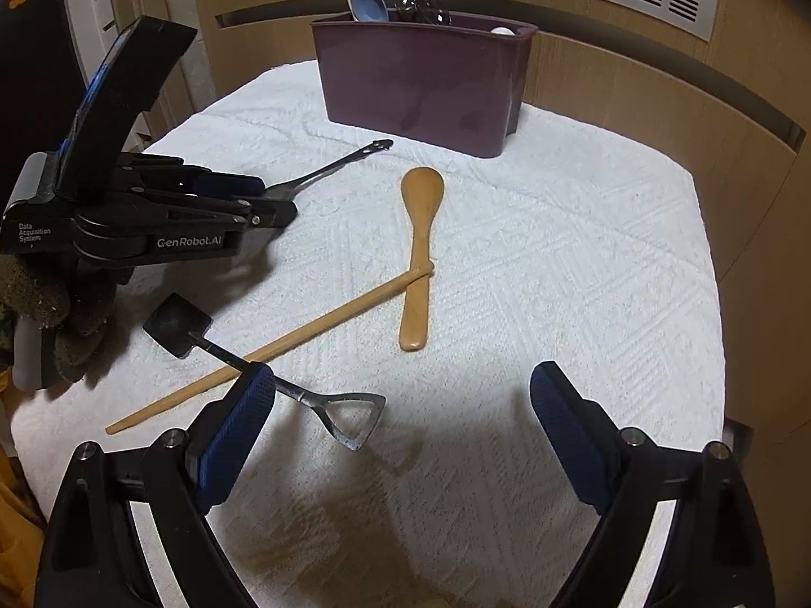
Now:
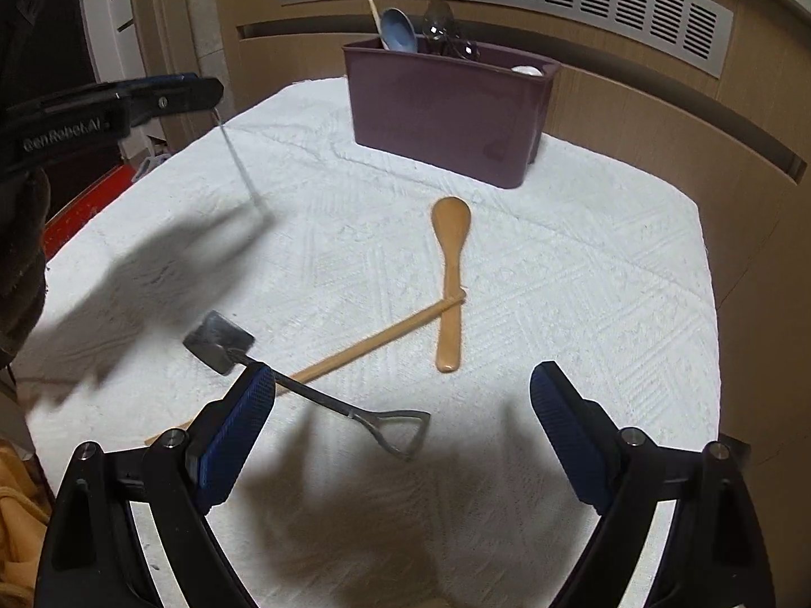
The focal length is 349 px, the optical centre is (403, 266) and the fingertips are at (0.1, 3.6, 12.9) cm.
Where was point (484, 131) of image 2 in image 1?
[459, 99]
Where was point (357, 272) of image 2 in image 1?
[320, 247]
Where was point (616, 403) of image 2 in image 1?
[607, 385]
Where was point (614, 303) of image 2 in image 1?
[603, 274]
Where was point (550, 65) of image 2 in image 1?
[527, 28]
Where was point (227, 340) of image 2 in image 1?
[186, 323]
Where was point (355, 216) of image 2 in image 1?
[322, 191]
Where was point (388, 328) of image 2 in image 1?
[348, 303]
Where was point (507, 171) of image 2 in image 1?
[485, 140]
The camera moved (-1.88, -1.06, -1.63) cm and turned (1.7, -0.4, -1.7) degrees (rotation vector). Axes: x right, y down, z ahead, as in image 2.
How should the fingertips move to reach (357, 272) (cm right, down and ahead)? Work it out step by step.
In image 1: (320, 247)
Lens distortion: small
With the camera's turn undone = (320, 247) rotated by (-1.7, 0.4, 1.7) degrees = (323, 255)
Parallax in x = 323 - 357 = -34 px
Pixels from centre = 323 - 403 = -80 px
Depth = (focal length * move right - pixels from centre * move ahead) / parallax = (349 * (-1.88) - (-80) * (-1.63)) / (-34) = (-656.12 - 130.4) / (-34) = -786.52 / (-34) = 23.1 cm
Right of the camera = (x - centre x) * depth / focal length = (357 - 403) * 23.1 / 349 = -3.0 cm
Down from the camera = (y - centre y) * depth / focal length = (272 - 266) * 23.1 / 349 = 0.4 cm
From the fingertips = (right, down, depth) - fingertips = (-3.0, 0.4, 23.1) - (0.1, 3.6, 12.9) = (-3.1, -3.2, 10.2) cm
If I closed now, would that point be between the fingertips? no
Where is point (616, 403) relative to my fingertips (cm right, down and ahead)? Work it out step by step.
In image 1: (607, 385)
Lens distortion: too large to triangulate
Depth by eye ≈ 15.4 cm
Right of the camera ≈ 11.6 cm
Down from the camera ≈ 7.5 cm
From the fingertips = (right, down, depth) - fingertips = (11.6, 7.5, 15.4) - (0.1, 3.6, 12.9) = (11.5, 3.9, 2.5) cm
If I closed now, would that point be between the fingertips? no
